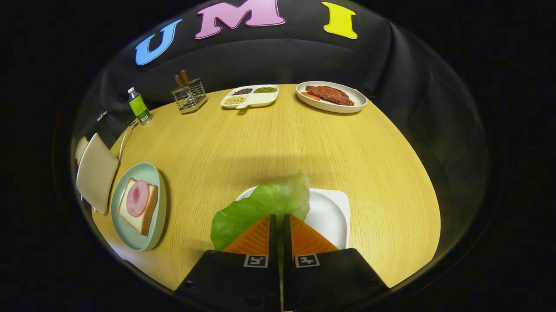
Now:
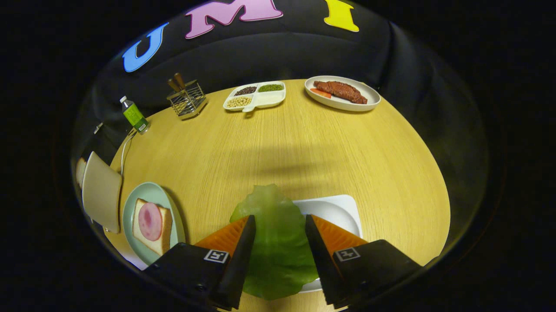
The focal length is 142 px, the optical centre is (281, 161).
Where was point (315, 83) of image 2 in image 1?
[307, 87]
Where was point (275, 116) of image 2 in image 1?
[265, 114]
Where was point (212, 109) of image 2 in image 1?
[210, 106]
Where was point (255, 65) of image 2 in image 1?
[255, 69]
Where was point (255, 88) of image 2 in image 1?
[251, 90]
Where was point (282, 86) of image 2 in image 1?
[276, 89]
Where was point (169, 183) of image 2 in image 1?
[162, 166]
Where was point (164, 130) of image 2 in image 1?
[164, 122]
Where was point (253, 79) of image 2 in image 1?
[251, 81]
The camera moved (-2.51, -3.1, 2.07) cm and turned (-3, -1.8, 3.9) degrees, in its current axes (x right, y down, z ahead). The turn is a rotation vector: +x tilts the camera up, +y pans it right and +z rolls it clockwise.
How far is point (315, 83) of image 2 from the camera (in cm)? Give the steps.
In image 1: (307, 87)
Lens distortion: too large to triangulate
Depth ~ 34.6 cm
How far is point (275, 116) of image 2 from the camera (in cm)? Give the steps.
In image 1: (265, 114)
Lens distortion: too large to triangulate
Depth ~ 30.1 cm
